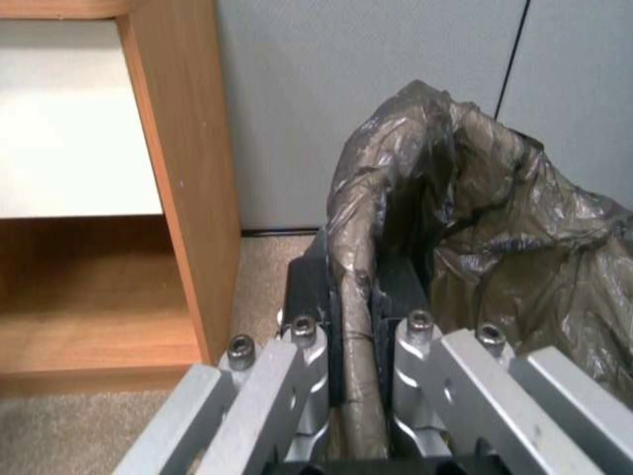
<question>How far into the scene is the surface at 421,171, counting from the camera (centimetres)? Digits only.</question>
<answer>16.5</answer>
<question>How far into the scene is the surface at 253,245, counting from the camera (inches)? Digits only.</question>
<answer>29.6</answer>
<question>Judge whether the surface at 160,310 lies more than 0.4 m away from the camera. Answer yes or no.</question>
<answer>yes</answer>
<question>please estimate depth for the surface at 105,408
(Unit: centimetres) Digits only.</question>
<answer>50.3</answer>
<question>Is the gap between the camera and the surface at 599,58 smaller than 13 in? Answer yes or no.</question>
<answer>no</answer>
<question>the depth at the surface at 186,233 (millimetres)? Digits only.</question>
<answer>380</answer>
